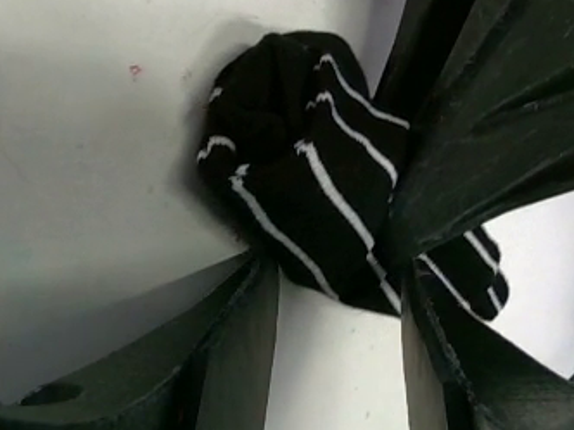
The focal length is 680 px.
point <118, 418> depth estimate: 6.3 centimetres
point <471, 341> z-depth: 9.4 centimetres
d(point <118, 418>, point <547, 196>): 11.8 centimetres
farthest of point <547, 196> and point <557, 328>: Point <557, 328>
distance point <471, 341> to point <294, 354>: 8.2 centimetres
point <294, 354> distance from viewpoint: 17.1 centimetres
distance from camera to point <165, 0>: 12.4 centimetres
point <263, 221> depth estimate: 13.0 centimetres
